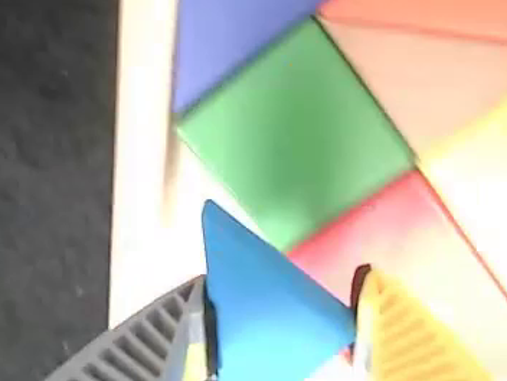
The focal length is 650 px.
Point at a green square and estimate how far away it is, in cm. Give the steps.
Pixel: (291, 133)
Opposite edges: (241, 68), (346, 211)
Size in pixels = sqrt((346 - 241)**2 + (211 - 68)**2) = 177 px
Physical size ~ 4.0 cm
Depth = focal length * physical size / size in pixels = 650 * 4.0 / 177 = 14.7 cm
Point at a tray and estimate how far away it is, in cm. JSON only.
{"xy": [147, 75], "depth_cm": 13.9}
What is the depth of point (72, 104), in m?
0.14
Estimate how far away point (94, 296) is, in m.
0.16
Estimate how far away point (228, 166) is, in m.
0.14
